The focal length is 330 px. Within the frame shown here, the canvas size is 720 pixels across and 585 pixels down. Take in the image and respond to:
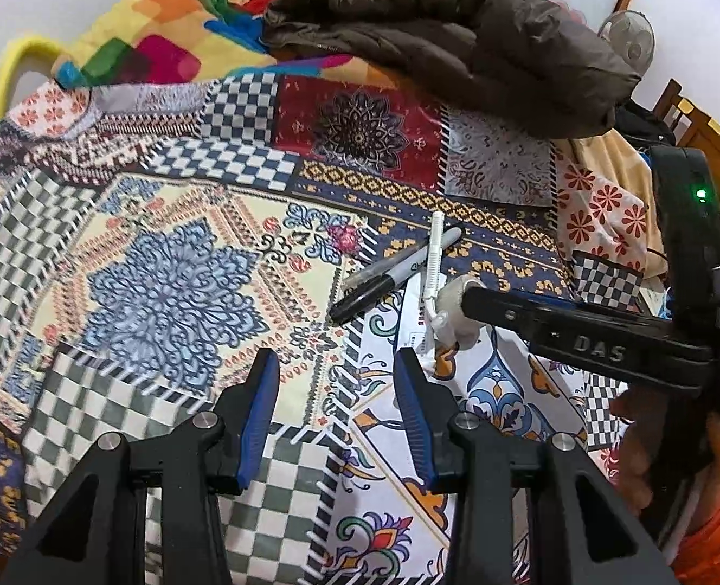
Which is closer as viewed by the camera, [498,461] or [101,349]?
[498,461]

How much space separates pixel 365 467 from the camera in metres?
0.17

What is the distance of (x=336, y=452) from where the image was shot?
169mm

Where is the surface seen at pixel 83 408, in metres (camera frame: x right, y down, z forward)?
(-0.161, 0.073, 0.137)

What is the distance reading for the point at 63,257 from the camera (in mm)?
184

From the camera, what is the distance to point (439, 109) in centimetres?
34.5

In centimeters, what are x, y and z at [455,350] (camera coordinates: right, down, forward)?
(6.6, 4.0, 22.1)

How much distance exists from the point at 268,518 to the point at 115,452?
11.4cm

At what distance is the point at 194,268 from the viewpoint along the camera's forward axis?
0.683 ft

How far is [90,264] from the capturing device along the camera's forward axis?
7.40 inches

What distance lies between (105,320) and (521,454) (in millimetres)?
231

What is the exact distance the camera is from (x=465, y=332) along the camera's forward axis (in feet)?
0.71

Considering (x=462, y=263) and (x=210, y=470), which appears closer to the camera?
(x=210, y=470)

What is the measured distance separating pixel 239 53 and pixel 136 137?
0.24m

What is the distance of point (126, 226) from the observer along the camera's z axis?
0.21m

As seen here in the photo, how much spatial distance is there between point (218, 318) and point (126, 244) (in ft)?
0.33

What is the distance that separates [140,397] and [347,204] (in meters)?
0.21

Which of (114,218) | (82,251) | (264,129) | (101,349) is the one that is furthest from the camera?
(264,129)

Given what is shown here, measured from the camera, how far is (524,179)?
36.3 cm

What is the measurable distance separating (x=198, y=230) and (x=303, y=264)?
0.280 ft

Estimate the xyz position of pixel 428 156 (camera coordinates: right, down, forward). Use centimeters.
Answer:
(8.1, -15.5, 35.8)

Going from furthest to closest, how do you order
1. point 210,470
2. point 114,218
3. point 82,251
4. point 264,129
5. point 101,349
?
point 264,129
point 114,218
point 82,251
point 101,349
point 210,470

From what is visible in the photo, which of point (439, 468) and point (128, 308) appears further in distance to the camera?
point (128, 308)
